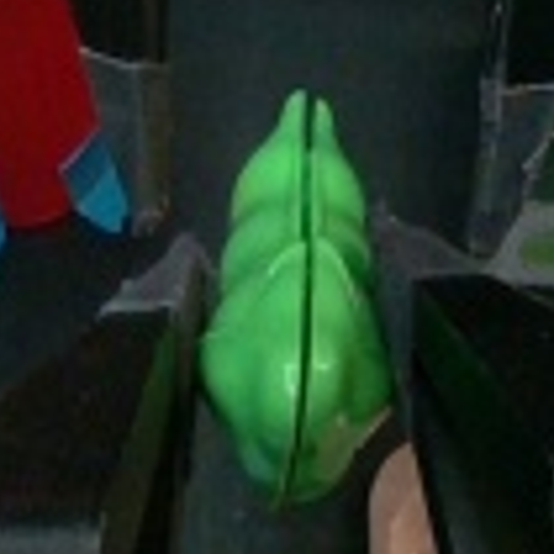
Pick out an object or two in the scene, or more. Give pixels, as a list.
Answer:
- pod (335, 303)

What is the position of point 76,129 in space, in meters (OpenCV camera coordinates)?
(-0.071, -0.039, 0.290)

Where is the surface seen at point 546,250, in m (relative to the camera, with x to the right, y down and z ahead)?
(0.092, -0.007, 0.284)

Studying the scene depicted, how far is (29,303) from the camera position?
0.309 metres

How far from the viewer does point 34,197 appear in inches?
12.01

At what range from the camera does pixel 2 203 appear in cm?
30.5

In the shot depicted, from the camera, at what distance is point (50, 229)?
1.055 ft

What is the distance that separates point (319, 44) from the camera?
14.05 inches

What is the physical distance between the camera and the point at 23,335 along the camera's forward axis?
304 millimetres

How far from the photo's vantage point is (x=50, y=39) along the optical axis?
254 mm

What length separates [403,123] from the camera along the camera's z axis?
0.337 metres
